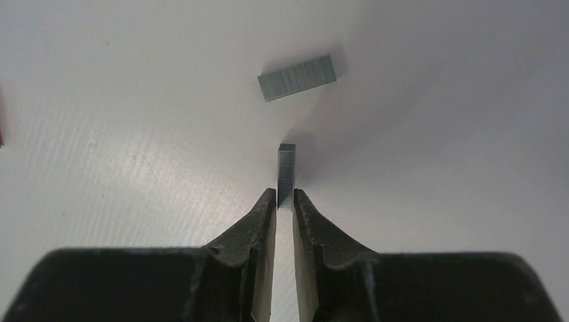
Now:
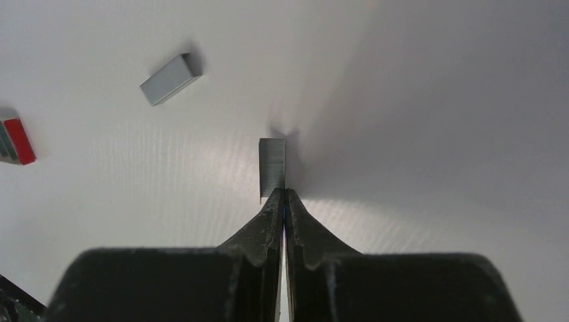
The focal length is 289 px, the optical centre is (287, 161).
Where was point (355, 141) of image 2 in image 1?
[474, 163]
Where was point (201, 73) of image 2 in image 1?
[335, 77]
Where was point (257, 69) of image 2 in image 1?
[403, 85]
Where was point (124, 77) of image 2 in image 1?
[222, 62]
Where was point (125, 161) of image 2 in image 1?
[180, 160]
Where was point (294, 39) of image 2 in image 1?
[451, 65]
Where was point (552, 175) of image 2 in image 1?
out of view
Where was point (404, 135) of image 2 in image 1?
[518, 162]
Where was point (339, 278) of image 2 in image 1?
on the gripper
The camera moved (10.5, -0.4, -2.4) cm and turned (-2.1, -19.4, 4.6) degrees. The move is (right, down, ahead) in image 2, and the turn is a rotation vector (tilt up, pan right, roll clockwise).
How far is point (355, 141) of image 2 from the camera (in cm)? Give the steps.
Same point in image 1: (474, 163)
Lens distortion: small
With the camera's turn undone = (474, 163) rotated by (2.1, 19.4, -4.6) degrees = (660, 125)
Parallax in x = 660 - 355 = 305 px
Pixels from centre = 660 - 287 = 373 px
Depth = (focal length * move right - pixels from centre * move ahead) / parallax = (289 * 10.5 - 373 * (-2.4)) / 305 = (3034.5 - (-895.2)) / 305 = 3929.7 / 305 = 12.9 cm
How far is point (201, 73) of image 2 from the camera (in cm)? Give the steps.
Same point in image 1: (335, 77)
Lens distortion: small
With the camera's turn undone = (335, 77) rotated by (2.1, 19.4, -4.6) degrees = (439, 46)
Parallax in x = 439 - 201 = 238 px
Pixels from centre = 439 - 287 = 152 px
Depth = (focal length * move right - pixels from centre * move ahead) / parallax = (289 * 10.5 - 152 * (-2.4)) / 238 = (3034.5 - (-364.8)) / 238 = 3399.3 / 238 = 14.3 cm
